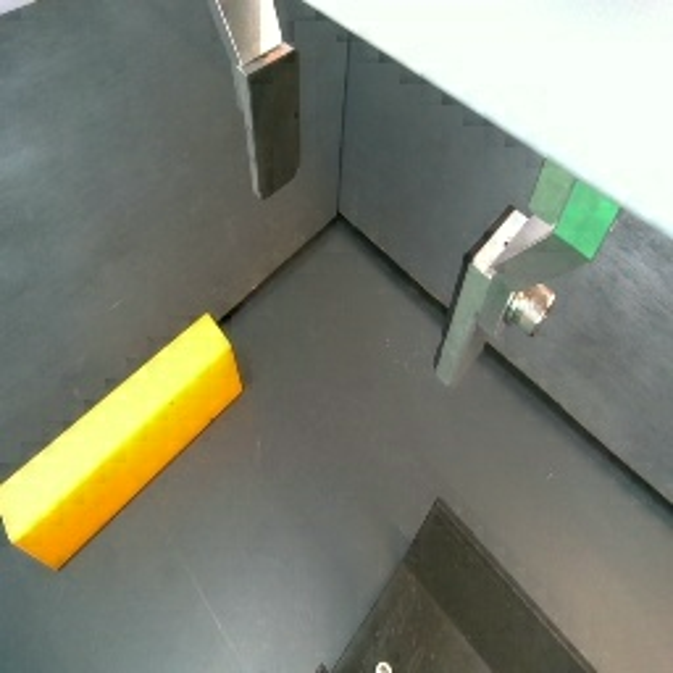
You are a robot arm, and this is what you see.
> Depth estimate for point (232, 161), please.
0.350 metres, roughly.
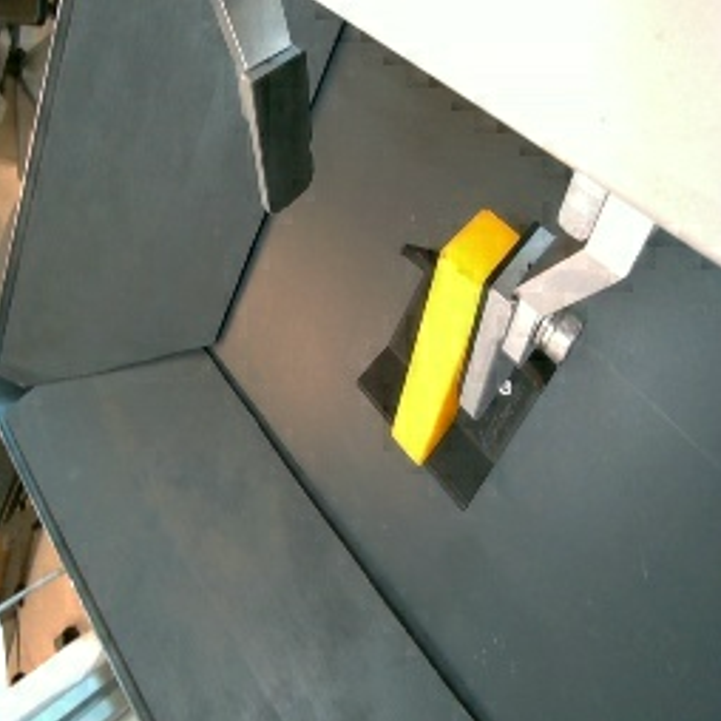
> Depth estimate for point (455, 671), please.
0.405 metres, roughly.
